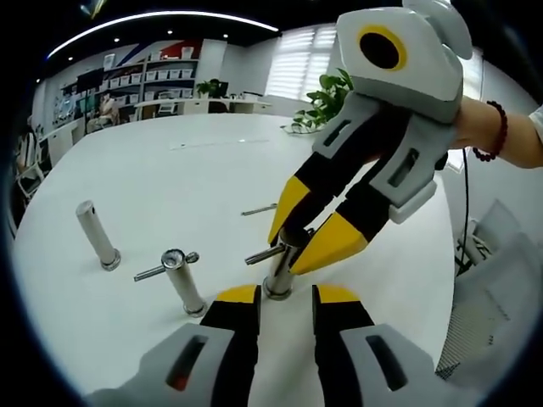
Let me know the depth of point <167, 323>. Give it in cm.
8.9
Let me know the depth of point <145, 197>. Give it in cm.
19.3
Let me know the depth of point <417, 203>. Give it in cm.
7.6
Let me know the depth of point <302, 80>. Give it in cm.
284.5
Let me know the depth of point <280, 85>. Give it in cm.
332.1
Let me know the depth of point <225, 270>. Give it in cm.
14.4
